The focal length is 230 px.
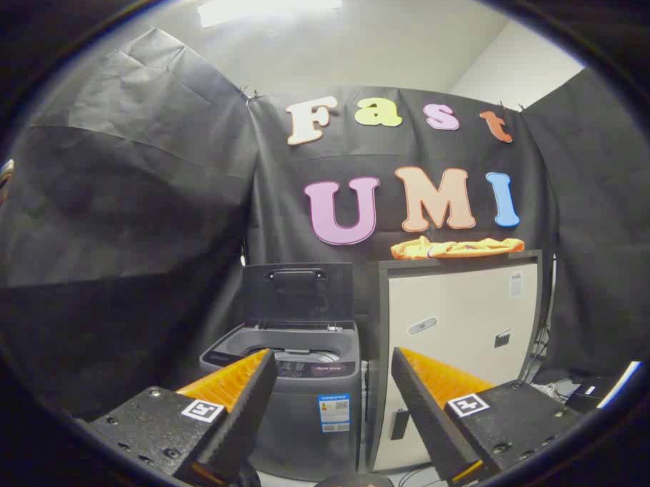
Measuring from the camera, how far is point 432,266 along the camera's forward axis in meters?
0.368

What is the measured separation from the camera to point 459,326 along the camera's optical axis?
0.353 metres

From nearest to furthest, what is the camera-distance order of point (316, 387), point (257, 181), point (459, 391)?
point (459, 391)
point (316, 387)
point (257, 181)

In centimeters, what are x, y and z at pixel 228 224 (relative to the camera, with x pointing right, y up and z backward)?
(-34.1, 8.2, -78.2)

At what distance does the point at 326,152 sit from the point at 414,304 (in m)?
0.838

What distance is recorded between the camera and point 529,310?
0.337m

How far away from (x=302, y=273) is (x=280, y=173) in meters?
0.547

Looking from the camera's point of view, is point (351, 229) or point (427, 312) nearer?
point (427, 312)

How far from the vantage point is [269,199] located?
0.950 meters

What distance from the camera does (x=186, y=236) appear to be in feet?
1.913

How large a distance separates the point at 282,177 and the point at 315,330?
0.711 m

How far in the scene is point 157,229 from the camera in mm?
474

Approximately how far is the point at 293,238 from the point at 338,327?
471 mm

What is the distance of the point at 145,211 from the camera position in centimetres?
43.1

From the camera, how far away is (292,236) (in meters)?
0.968

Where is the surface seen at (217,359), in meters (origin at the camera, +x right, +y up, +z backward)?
(-0.240, -0.286, -0.417)

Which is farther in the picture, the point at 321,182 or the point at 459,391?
the point at 321,182

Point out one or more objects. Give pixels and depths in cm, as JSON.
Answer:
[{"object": "washing machine", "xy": [296, 390], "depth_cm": 33.1}, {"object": "clothes", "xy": [456, 247], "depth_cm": 37.3}, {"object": "white cabinet", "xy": [461, 325], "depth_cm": 35.2}]
